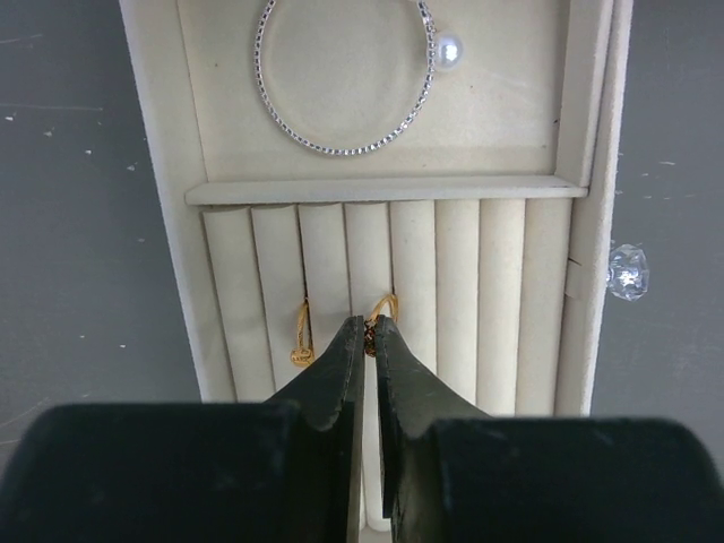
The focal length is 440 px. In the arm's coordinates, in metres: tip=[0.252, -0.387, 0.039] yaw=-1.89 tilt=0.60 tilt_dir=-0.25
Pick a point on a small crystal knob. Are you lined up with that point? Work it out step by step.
Small crystal knob: at (627, 282)
Where the gripper would land, going straight down: (373, 309)
Gap right in the image ~ 0.095 m
Gap up in the image ~ 0.010 m
Image right, in the arm's axes = (cos(yaw), sin(yaw)) = (cos(-1.89), sin(-1.89)) = (-0.314, -0.949)
Image up, in the arm's axes = (-sin(yaw), cos(yaw)) = (0.949, -0.314)
Move = gap right * image right + gap up * image up = 0.095 * (-0.314, -0.949) + 0.010 * (0.949, -0.314) = (-0.020, -0.093) m
Target = tip + move = (0.252, -0.387) + (-0.020, -0.093) = (0.232, -0.480) m
Distance to move = sqrt((-0.020)**2 + (-0.093)**2) = 0.095 m
Lined up (within 0.02 m)? 0.095 >= 0.02, so no
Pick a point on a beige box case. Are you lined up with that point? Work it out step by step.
Beige box case: at (476, 217)
Where the gripper would land, going straight down: (373, 309)
Gap right in the image ~ 0.035 m
Gap up in the image ~ 0.036 m
Image right, in the arm's axes = (cos(yaw), sin(yaw)) = (cos(-1.89), sin(-1.89)) = (-0.314, -0.949)
Image up, in the arm's axes = (-sin(yaw), cos(yaw)) = (0.949, -0.314)
Move = gap right * image right + gap up * image up = 0.035 * (-0.314, -0.949) + 0.036 * (0.949, -0.314) = (0.023, -0.045) m
Target = tip + move = (0.252, -0.387) + (0.023, -0.045) = (0.275, -0.432) m
Distance to move = sqrt(0.023**2 + (-0.045)**2) = 0.051 m
Lined up (within 0.02 m)? 0.051 >= 0.02, so no
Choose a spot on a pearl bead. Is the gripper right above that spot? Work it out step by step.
Pearl bead: at (448, 42)
Where the gripper would land, going straight down: (373, 309)
Gap right in the image ~ 0.024 m
Gap up in the image ~ 0.090 m
Image right, in the arm's axes = (cos(yaw), sin(yaw)) = (cos(-1.89), sin(-1.89)) = (-0.314, -0.949)
Image up, in the arm's axes = (-sin(yaw), cos(yaw)) = (0.949, -0.314)
Move = gap right * image right + gap up * image up = 0.024 * (-0.314, -0.949) + 0.090 * (0.949, -0.314) = (0.078, -0.051) m
Target = tip + move = (0.252, -0.387) + (0.078, -0.051) = (0.330, -0.438) m
Distance to move = sqrt(0.078**2 + (-0.051)**2) = 0.093 m
Lined up (within 0.02 m)? 0.093 >= 0.02, so no
